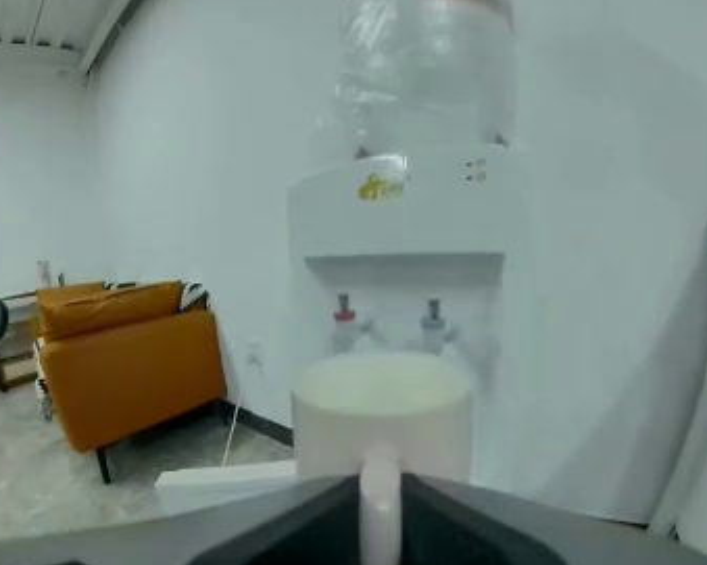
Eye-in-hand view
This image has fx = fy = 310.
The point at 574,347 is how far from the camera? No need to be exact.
56 cm.
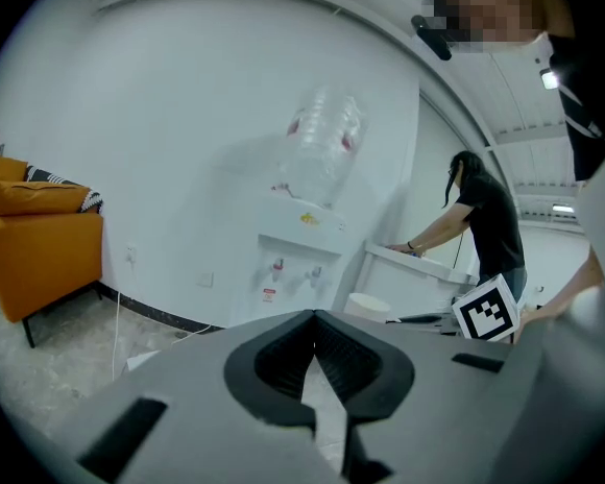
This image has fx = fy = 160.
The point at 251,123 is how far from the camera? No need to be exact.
67 cm.
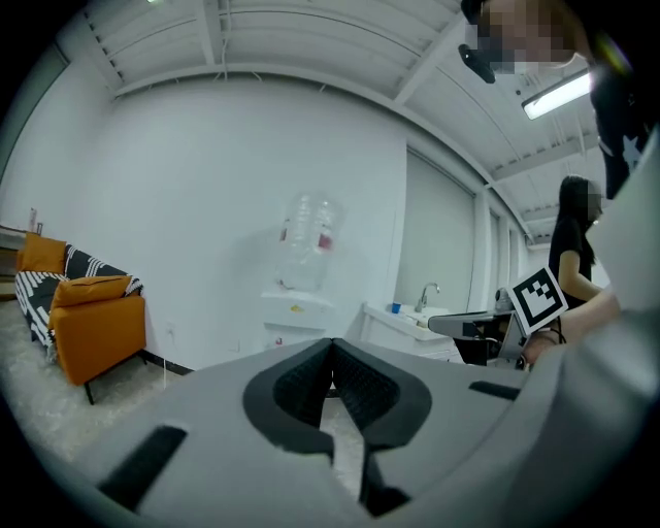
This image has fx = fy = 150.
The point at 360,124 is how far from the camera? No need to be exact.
116 cm.
